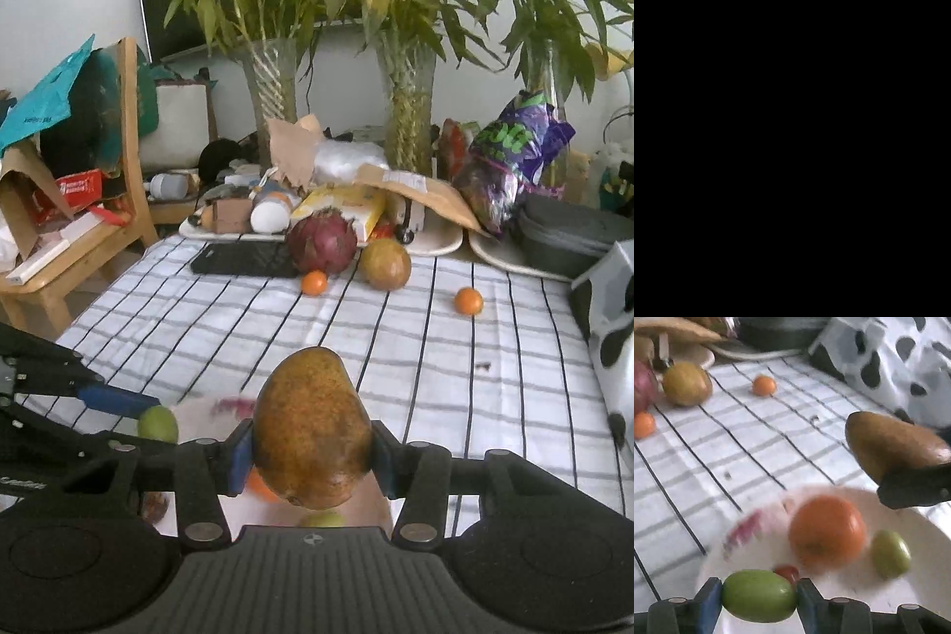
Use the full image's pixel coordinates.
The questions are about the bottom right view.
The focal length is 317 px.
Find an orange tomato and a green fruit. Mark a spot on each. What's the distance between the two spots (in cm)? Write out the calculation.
Orange tomato: at (826, 535), depth: about 19.1 cm
Green fruit: at (760, 594), depth: about 14.1 cm
Difference in the image plane: about 4.7 cm
Depth difference = 19.1 - 14.1 = 5.0 cm
Straight-line distance = sqrt(difference in the image plane^2 + depth difference^2) = sqrt(4.7^2 + 5.0^2) = 6.9 cm
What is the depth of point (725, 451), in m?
0.313
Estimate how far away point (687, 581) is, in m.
0.216
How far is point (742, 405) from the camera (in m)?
0.371
